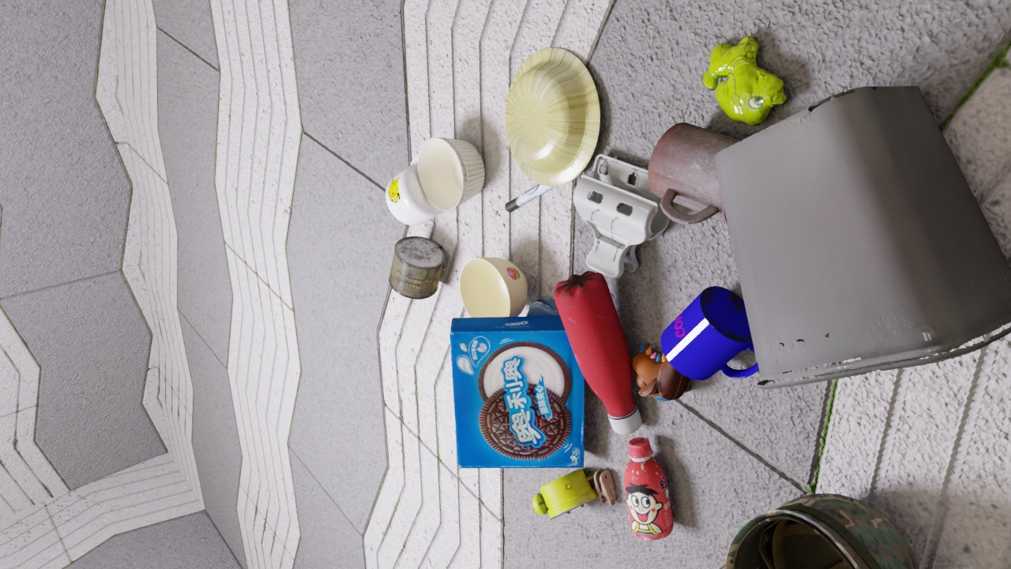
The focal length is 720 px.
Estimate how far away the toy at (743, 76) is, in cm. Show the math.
Opposite edges: (716, 45), (765, 119)
Real size parallel to the image plane ~ 9.4 cm
Size in the image = sqrt((765 - 716)**2 + (119 - 45)**2) = 89 px
Distance = focal length * real size / size in the image = 720 * 9.4 / 89 = 76.0 cm
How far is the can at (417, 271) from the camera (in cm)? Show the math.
Opposite edges: (417, 236), (417, 299)
Real size parallel to the image plane ~ 11.1 cm
Size in the image = 299 - 236 = 63 px
Distance = focal length * real size / size in the image = 720 * 11.1 / 63 = 126.9 cm
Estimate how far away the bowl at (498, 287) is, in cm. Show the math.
Opposite edges: (459, 287), (528, 287)
Real size parallel to the image plane ~ 10.7 cm
Size in the image = 528 - 459 = 69 px
Distance = focal length * real size / size in the image = 720 * 10.7 / 69 = 111.7 cm
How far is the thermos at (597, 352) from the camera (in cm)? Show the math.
Opposite edges: (573, 275), (629, 434)
Real size parallel to the image plane ~ 23.1 cm
Size in the image = sqrt((629 - 573)**2 + (434 - 275)**2) = 169 px
Distance = focal length * real size / size in the image = 720 * 23.1 / 169 = 98.4 cm
